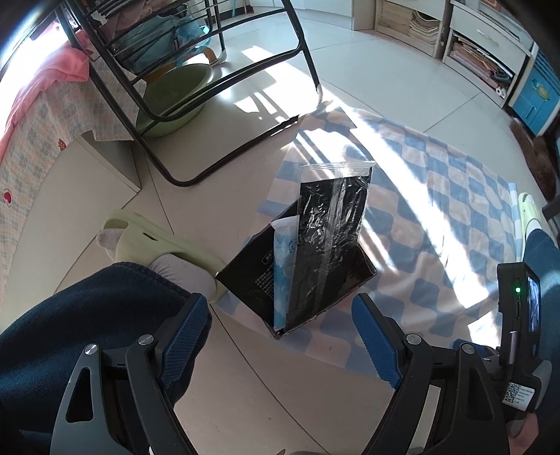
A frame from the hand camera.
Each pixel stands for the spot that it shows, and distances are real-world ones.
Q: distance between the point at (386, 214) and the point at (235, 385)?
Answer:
around 0.455 m
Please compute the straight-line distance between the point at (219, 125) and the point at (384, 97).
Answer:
around 0.431 m
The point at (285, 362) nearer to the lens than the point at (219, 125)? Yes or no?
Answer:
yes
